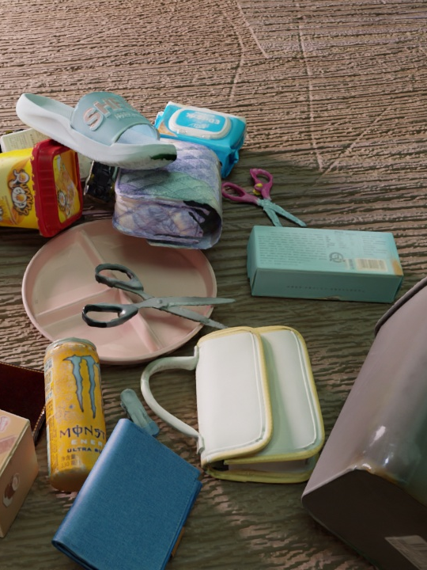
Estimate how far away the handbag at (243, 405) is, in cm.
74.2
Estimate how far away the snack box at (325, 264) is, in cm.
87.3
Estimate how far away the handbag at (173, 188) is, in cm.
92.2
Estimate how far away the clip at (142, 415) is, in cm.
75.0
